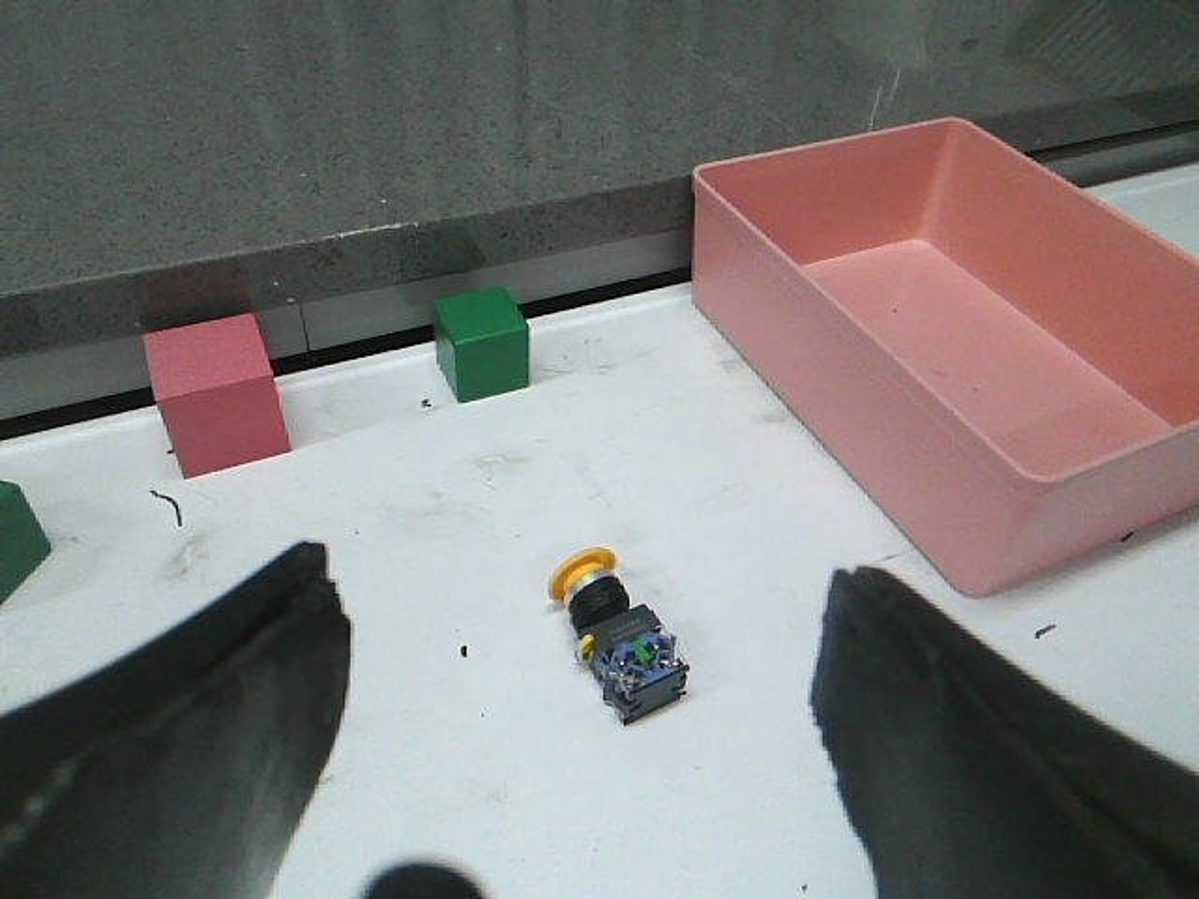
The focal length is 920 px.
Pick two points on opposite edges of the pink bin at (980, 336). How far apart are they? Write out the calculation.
Actual span ≈ 31.9 cm
Edges: (819, 144), (1160, 517)
Span in pixels = √((1160 − 819)² + (517 − 144)²) = 505 px
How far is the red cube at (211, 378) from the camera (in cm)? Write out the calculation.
Actual span ≈ 8.1 cm
Edges: (198, 325), (233, 465)
Span in pixels = √((233 − 198)² + (465 − 325)²) = 144 px
Depth = focal length × actual span / span in pixels = 920 × 8.1 / 144 = 51.8 cm
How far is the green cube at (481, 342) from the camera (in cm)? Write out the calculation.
Actual span ≈ 6.4 cm
Edges: (472, 293), (492, 394)
Span in pixels = √((492 − 472)² + (394 − 293)²) = 103 px
Depth = focal length × actual span / span in pixels = 920 × 6.4 / 103 = 57.2 cm
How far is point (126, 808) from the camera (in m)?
0.071
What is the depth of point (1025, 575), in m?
0.479
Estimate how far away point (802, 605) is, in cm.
46.7
